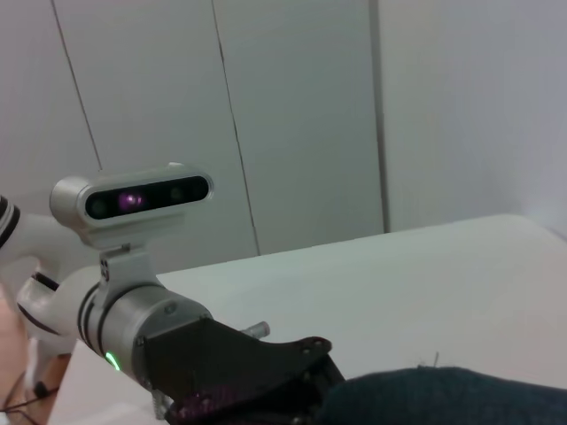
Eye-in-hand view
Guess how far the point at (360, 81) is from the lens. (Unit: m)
1.4 meters.
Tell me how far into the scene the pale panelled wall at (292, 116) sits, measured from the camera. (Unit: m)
1.4 meters.
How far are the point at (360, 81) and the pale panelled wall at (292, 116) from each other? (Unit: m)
0.2 meters.
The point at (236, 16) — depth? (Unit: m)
1.3 meters.
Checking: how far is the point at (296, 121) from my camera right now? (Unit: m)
1.4 meters.
